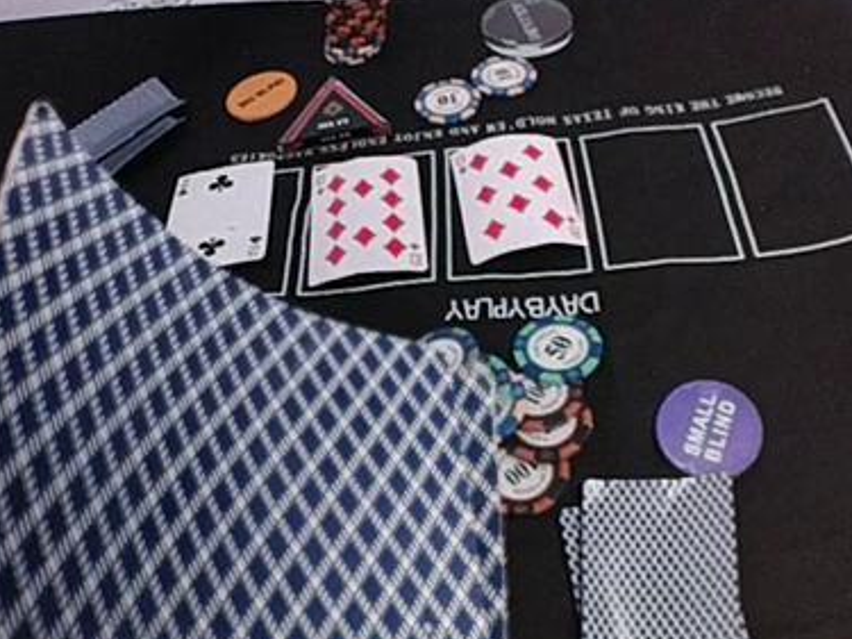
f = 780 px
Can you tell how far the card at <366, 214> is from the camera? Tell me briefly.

40.2 cm or so.

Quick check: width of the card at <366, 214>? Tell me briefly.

Just about 6.1 cm.

